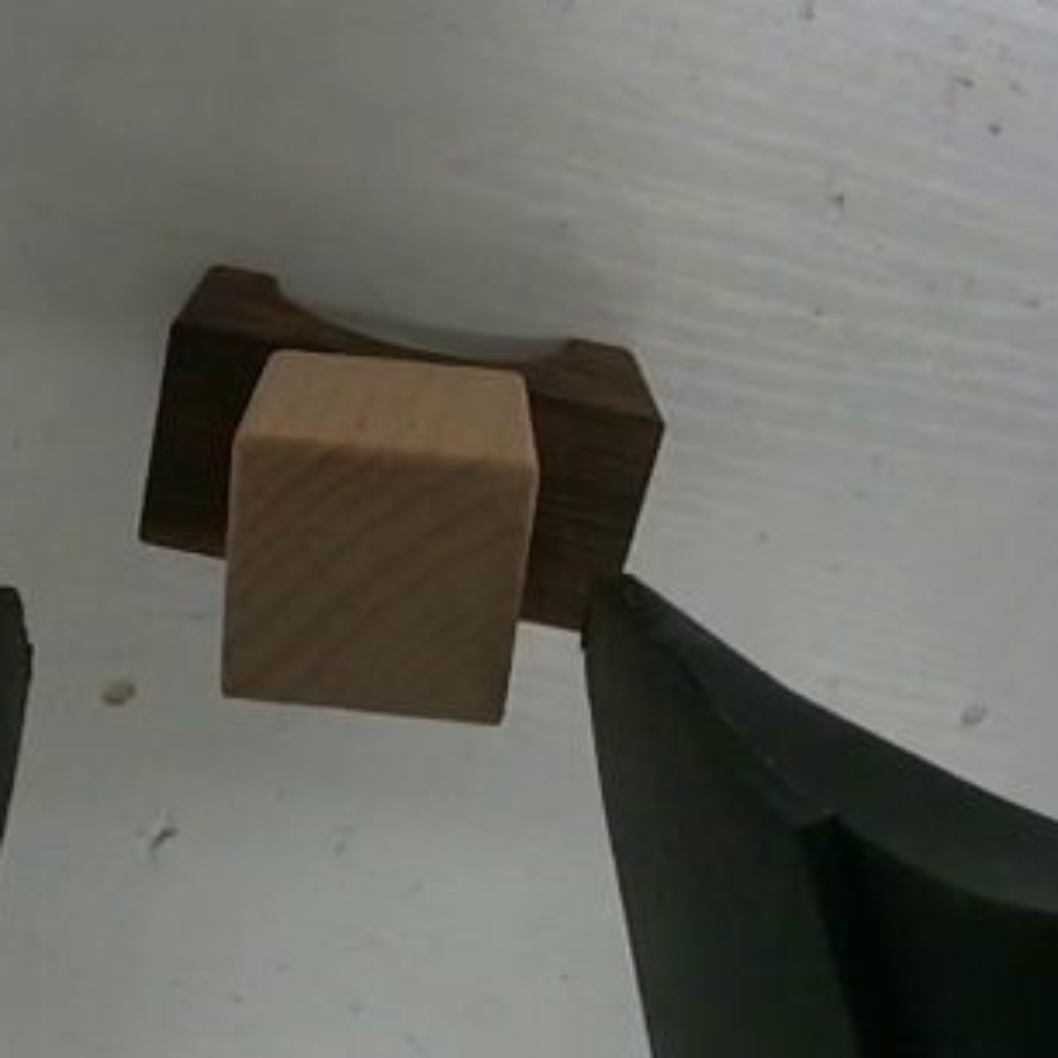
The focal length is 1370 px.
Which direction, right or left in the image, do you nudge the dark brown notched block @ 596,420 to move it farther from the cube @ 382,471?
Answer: right
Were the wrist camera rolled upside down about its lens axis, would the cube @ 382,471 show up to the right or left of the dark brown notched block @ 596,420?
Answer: right
